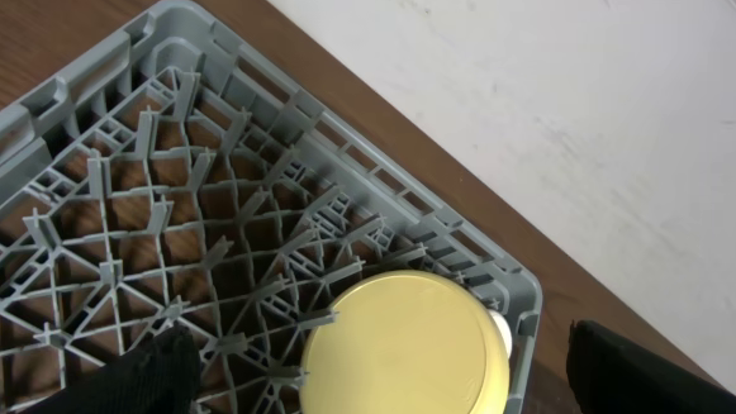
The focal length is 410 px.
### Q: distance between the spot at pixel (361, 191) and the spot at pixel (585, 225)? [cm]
37.5 centimeters.

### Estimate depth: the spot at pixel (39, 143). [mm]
322 millimeters.

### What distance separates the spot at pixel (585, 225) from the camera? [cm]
61.8 centimeters.

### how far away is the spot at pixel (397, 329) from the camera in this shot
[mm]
359 millimeters.

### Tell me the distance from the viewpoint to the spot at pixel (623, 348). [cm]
7.6 centimeters.

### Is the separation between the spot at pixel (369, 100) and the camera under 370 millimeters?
No.

